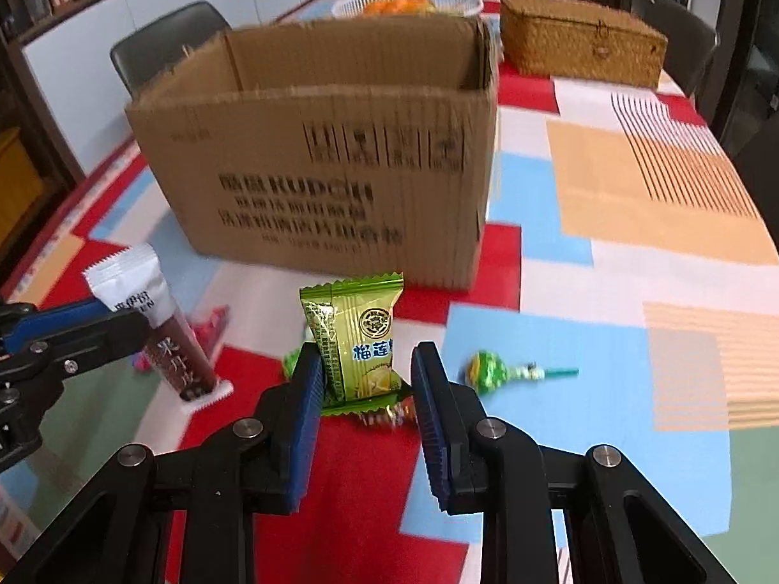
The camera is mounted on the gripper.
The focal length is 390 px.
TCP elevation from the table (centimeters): 11.0
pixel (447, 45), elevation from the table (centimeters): 12.4
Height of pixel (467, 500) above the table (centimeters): 15.0
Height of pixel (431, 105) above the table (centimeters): 14.5
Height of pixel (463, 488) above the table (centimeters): 15.2
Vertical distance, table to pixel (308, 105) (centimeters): 14.4
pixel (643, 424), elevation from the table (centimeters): 0.0
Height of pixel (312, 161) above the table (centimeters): 10.8
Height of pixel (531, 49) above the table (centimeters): 3.9
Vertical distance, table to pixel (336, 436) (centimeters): 0.0
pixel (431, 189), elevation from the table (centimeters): 9.5
